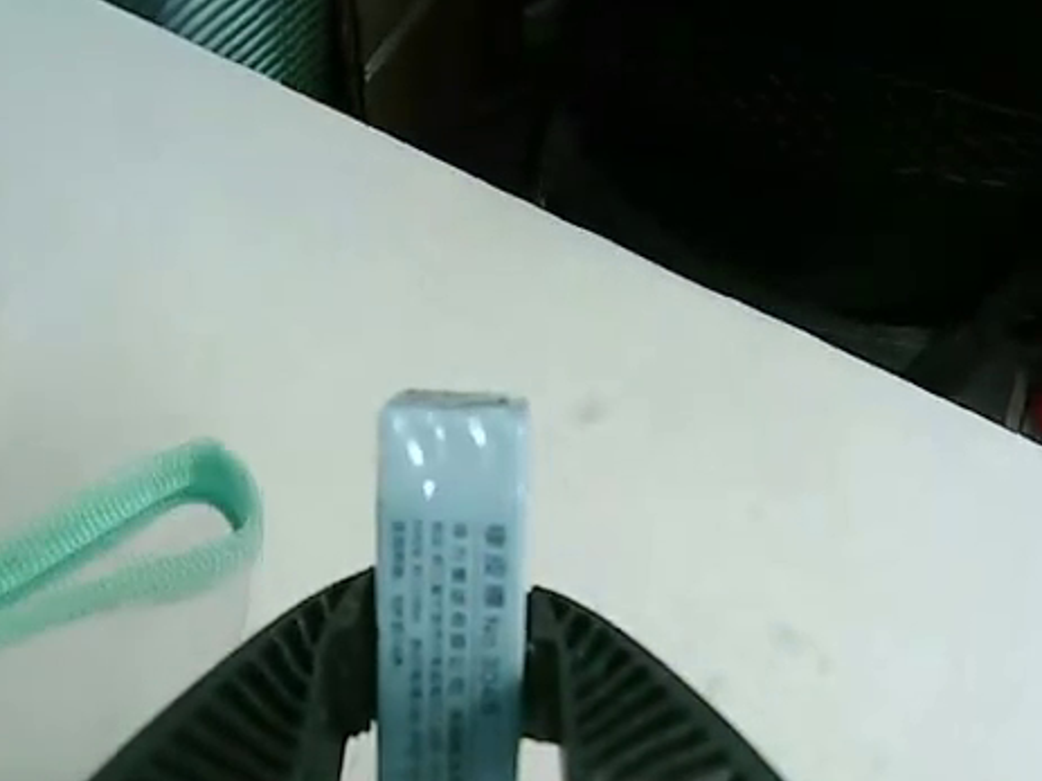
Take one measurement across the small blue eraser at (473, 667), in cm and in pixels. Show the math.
Real size ≈ 1.8 cm
Opposite edges: (380, 666), (524, 668)
Size in pixels = √((524 − 380)² + (668 − 666)²) = 144 px
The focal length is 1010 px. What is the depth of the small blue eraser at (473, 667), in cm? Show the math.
Distance = focal length × real size / size in pixels = 1010 × 1.8 / 144 = 12.6 cm
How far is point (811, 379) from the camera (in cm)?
50.0
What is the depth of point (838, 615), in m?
0.437
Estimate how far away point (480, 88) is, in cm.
146.8
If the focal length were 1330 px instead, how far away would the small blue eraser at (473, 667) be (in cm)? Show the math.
Distance = focal length × real size / size in pixels = 1330 × 1.8 / 144 = 16.6 cm
